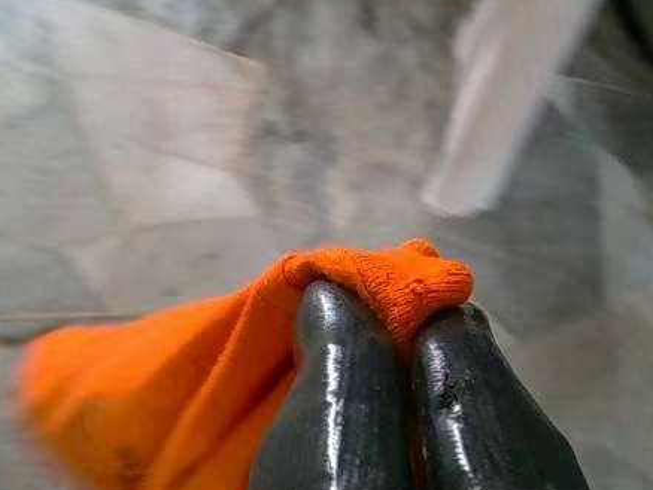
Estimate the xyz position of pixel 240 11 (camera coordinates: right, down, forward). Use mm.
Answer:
(-130, -355, 939)

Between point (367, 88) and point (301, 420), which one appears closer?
point (301, 420)

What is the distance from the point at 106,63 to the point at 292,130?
10.50 inches

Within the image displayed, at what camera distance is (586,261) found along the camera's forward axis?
3.095 feet

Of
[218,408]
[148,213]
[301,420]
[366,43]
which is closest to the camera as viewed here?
[301,420]

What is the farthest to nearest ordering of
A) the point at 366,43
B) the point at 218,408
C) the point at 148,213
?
the point at 366,43, the point at 148,213, the point at 218,408

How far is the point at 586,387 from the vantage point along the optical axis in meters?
0.84

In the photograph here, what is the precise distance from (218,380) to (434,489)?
0.224ft

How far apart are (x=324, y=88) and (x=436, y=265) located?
0.87 metres

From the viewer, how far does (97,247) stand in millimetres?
742

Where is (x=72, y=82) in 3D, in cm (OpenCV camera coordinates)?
(-33.6, -21.4, 82.0)

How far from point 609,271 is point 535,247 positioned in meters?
0.14

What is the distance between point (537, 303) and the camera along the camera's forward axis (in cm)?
87.9

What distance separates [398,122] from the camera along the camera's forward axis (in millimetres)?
945

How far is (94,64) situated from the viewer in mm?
838

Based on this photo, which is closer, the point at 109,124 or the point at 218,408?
the point at 218,408

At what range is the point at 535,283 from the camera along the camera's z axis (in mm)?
893

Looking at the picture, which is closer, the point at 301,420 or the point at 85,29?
the point at 301,420

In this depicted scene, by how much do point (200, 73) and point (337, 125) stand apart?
0.684 ft

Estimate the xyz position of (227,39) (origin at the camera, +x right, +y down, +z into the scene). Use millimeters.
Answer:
(-145, -302, 910)

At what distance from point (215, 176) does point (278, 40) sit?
257mm

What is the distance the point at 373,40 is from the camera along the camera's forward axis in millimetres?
999

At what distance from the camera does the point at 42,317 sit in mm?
676
